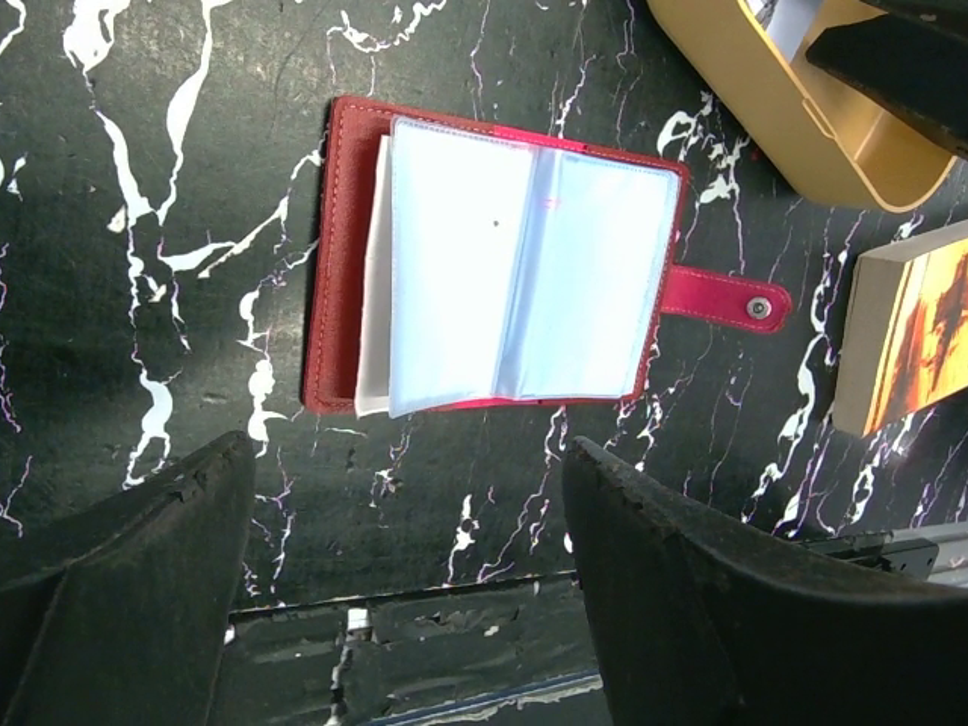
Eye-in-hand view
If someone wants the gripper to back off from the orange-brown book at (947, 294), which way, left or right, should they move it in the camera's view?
left
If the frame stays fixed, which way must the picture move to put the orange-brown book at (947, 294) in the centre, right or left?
left
